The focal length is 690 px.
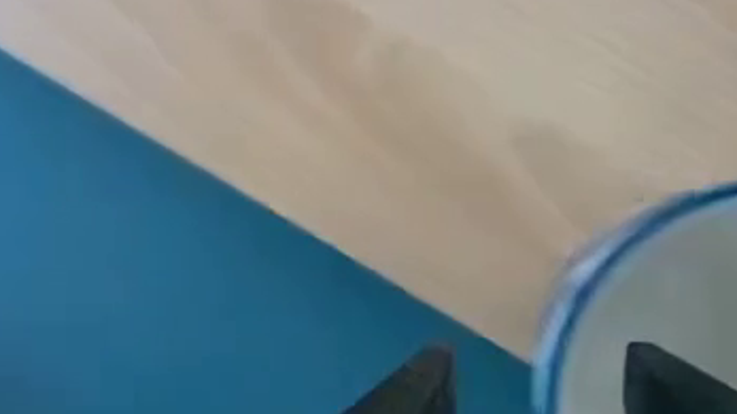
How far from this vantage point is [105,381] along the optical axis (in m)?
0.294

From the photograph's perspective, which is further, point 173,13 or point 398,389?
point 173,13

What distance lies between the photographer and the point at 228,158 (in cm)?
23.9

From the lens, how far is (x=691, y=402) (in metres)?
0.075

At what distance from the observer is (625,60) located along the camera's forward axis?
0.212 metres

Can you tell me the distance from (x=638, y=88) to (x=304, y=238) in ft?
0.448

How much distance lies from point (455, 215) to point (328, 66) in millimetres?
63

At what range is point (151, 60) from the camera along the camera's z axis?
24.3 centimetres

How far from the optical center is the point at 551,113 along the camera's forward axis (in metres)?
0.218

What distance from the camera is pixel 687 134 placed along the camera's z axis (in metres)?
0.210

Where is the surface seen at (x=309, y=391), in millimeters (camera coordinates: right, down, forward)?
(-23, 74, 278)

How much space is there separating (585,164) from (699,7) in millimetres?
61

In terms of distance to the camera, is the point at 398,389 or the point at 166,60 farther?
the point at 166,60

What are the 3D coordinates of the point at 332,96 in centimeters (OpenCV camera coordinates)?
(-1.1, -3.6, 23.2)

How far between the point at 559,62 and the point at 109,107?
0.149 metres

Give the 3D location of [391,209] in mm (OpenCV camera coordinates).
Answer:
(8, 1, 229)

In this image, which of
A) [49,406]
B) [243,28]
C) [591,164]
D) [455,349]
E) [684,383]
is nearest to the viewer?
[684,383]

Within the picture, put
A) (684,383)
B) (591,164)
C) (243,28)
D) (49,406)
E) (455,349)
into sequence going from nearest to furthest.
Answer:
(684,383) → (591,164) → (243,28) → (455,349) → (49,406)

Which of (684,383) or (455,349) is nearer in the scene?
(684,383)

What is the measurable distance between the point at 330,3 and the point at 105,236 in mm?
135

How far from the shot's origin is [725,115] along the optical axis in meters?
0.207

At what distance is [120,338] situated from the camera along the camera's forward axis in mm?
292

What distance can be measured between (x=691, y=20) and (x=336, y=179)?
0.125 meters
